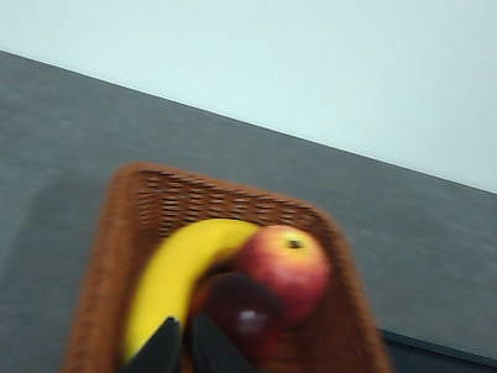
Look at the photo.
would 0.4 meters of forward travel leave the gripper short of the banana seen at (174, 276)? no
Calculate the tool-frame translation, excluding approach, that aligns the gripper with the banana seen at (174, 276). 0.010 meters to the left / 0.113 meters down
